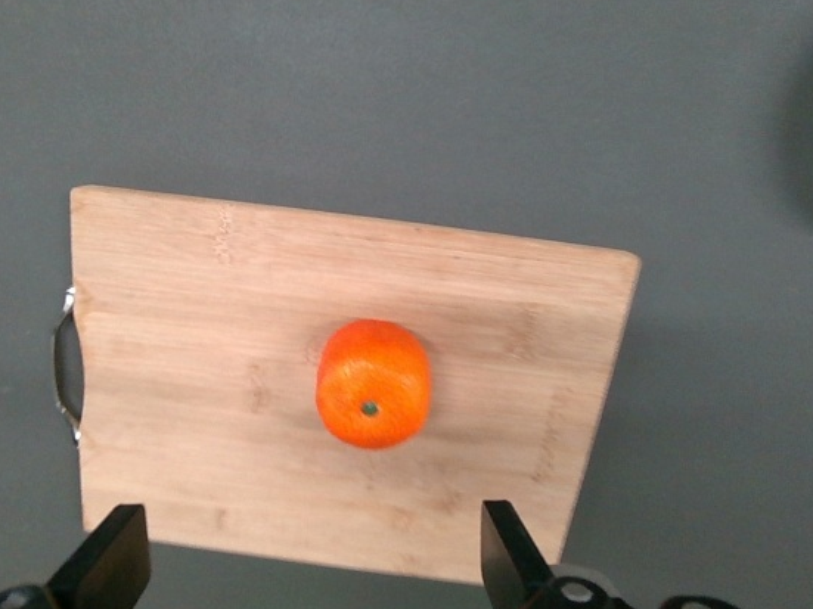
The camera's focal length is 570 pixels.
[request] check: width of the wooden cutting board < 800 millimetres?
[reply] yes
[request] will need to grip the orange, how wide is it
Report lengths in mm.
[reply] 60
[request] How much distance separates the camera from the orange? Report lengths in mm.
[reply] 295
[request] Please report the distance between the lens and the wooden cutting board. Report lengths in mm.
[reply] 344
